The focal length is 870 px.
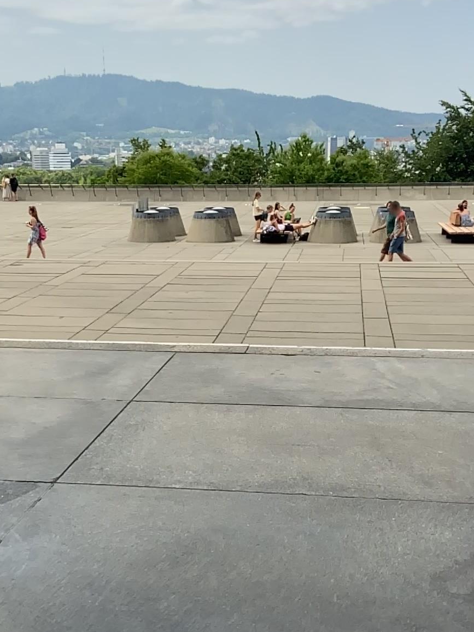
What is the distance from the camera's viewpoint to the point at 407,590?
2.82 meters

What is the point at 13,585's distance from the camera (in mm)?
2833

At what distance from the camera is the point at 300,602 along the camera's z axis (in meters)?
2.74

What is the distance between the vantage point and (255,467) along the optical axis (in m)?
4.00

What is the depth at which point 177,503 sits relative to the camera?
357cm

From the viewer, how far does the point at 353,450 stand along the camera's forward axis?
4.21 m

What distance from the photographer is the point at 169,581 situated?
288cm
